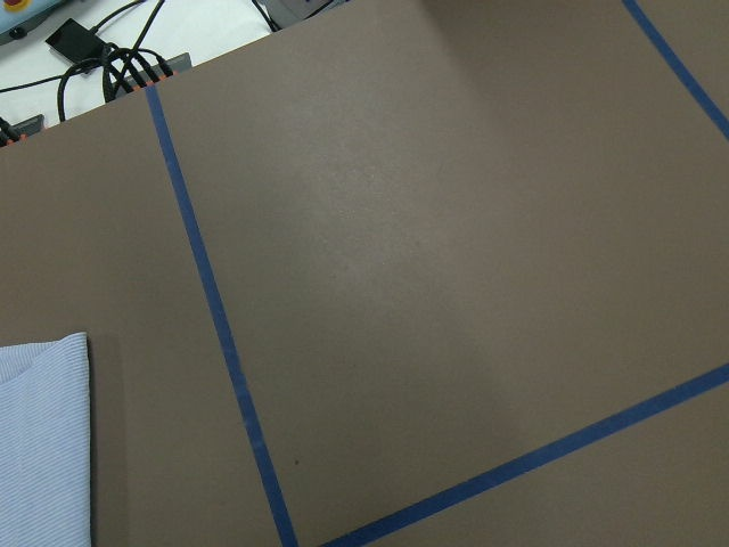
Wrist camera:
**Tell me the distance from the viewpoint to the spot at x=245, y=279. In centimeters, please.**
39.5 cm

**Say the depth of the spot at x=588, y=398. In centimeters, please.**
34.2 cm

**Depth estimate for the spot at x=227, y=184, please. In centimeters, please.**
42.4 cm

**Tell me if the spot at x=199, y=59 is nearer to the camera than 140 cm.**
yes

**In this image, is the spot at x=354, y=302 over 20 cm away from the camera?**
yes

